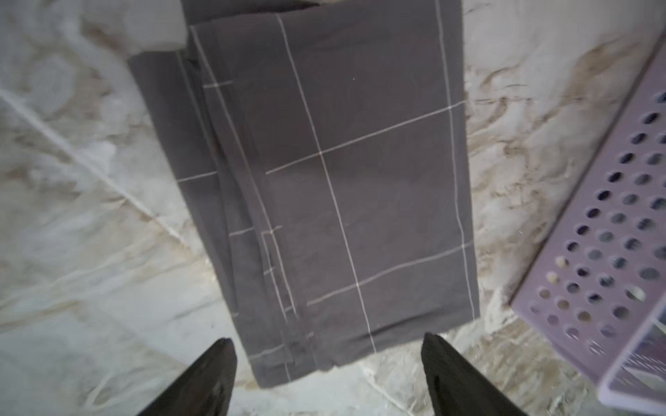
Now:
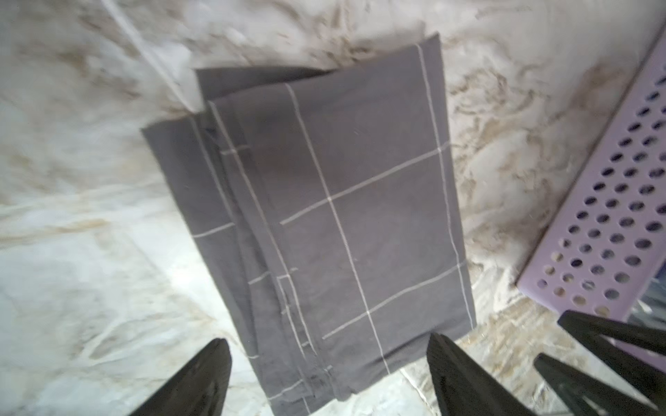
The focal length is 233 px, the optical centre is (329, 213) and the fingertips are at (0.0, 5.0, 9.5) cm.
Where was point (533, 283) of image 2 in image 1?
[527, 305]
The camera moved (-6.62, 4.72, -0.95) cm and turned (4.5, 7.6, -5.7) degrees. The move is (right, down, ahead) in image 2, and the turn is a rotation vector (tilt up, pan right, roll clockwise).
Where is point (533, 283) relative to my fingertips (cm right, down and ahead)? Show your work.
Same point in image 1: (527, 305)
Lens distortion: small
With the camera's turn undone = (527, 305) rotated by (-4.5, -7.6, 5.7) degrees = (475, 334)
Shift in x = 475 - 533 = -58 px
Pixels from centre = 475 - 329 = 146 px
Depth = (focal length · move right - pixels from centre · move ahead) / shift = (233 · (-6.62) - 146 · (-0.95)) / (-58) = (-1542.46 - (-138.7)) / (-58) = -1403.76 / (-58) = 24.2 cm
Right of the camera ≈ 21.2 cm
Down from the camera ≈ 6.8 cm
From the fingertips = (right, down, depth) - fingertips = (21.2, 6.8, 24.2) - (0.0, 5.0, 9.5) = (21.2, 1.8, 14.7) cm
Would the fingertips close on that exact spot? no
